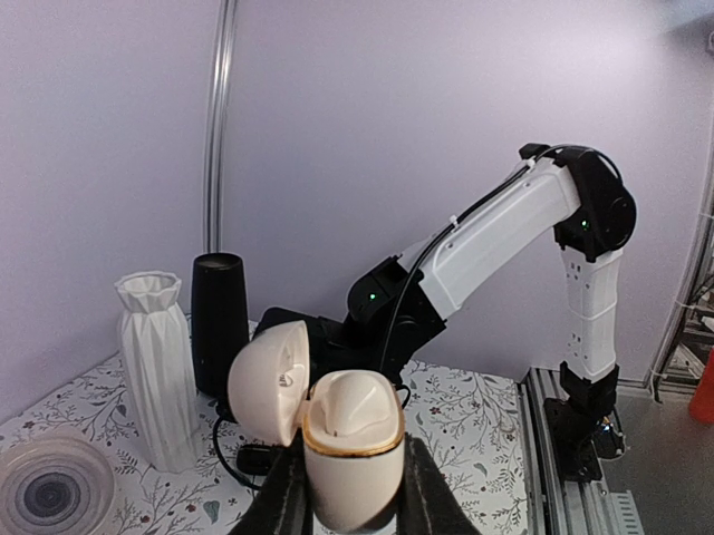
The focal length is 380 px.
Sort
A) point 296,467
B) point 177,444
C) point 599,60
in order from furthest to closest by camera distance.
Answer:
point 599,60
point 177,444
point 296,467

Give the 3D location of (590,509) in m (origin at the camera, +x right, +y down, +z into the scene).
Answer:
(0.306, 0.320, 0.352)

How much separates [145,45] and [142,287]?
0.46m

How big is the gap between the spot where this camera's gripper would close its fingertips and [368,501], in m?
0.03

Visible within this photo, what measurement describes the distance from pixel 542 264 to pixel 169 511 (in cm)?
70.4

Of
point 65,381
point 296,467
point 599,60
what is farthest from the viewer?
point 599,60

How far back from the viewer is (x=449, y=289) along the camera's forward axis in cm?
31.2

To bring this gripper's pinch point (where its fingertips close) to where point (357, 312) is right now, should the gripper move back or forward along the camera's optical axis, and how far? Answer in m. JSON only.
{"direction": "forward", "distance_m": 0.235}

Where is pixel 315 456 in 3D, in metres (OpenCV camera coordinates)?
(-0.008, 0.039, 0.069)

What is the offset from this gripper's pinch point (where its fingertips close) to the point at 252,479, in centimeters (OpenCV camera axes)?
(-12.2, 21.1, 30.4)

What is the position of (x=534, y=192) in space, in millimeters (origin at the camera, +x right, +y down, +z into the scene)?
(161, -63, 309)

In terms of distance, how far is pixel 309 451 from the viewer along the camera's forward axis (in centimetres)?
7.0

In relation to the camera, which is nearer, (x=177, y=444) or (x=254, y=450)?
(x=177, y=444)

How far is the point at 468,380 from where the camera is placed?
0.66m

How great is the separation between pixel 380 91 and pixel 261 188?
31.9 cm

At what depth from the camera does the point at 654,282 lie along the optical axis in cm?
58.5

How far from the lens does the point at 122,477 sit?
13.86 inches

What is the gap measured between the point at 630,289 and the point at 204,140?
3.057 ft

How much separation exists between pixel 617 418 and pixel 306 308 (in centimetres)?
67.0

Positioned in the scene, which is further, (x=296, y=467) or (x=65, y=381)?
(x=65, y=381)

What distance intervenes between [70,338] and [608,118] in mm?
997

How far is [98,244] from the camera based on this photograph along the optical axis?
21.13 inches

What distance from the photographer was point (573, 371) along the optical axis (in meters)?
0.45

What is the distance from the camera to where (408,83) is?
0.64 metres

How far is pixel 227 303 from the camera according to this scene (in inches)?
19.83

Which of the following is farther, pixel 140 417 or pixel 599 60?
pixel 599 60

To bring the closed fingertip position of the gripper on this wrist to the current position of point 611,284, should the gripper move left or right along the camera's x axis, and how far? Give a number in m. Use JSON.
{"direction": "right", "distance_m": 0.298}
